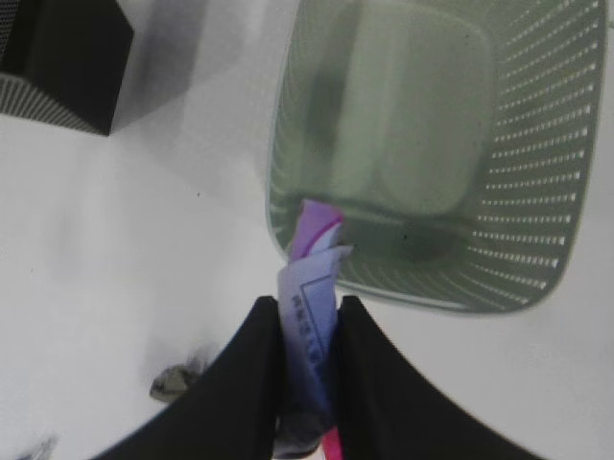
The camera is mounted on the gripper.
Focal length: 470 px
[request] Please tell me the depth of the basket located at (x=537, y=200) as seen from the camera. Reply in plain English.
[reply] The camera's distance to the basket located at (x=537, y=200) comes out to 26.1 cm.
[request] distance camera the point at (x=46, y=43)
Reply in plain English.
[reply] The z-distance from the camera to the point at (x=46, y=43) is 20.6 cm.
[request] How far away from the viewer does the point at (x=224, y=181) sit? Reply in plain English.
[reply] The distance from the camera to the point at (x=224, y=181) is 30.5 cm.
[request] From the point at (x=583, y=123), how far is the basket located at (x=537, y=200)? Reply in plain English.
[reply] From the point at (x=583, y=123) to the basket located at (x=537, y=200) it is 4.6 cm.
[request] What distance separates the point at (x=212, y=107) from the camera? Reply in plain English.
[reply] The camera's distance to the point at (x=212, y=107) comes out to 30.9 cm.
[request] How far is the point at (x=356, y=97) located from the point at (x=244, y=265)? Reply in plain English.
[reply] The distance of the point at (x=356, y=97) from the point at (x=244, y=265) is about 13.5 cm.
